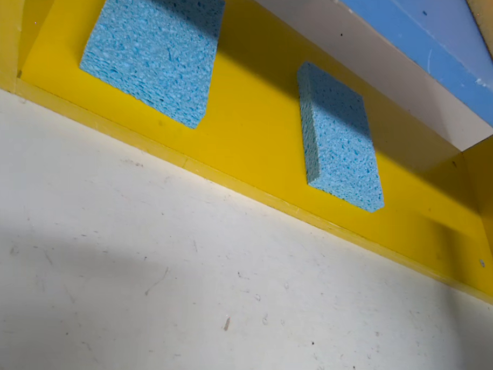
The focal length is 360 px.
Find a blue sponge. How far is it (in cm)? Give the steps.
Pixel: (152, 43)
Edge pixels: (104, 5), (215, 55)
Size in pixels = sqrt((215 - 104)^2 + (55 - 5)^2) = 122 px
Physical size: about 7.6 cm
Depth = focal length * physical size / size in pixels = 360 * 7.6 / 122 = 22.4 cm
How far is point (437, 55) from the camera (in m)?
0.160
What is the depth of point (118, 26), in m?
0.217
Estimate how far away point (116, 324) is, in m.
0.182
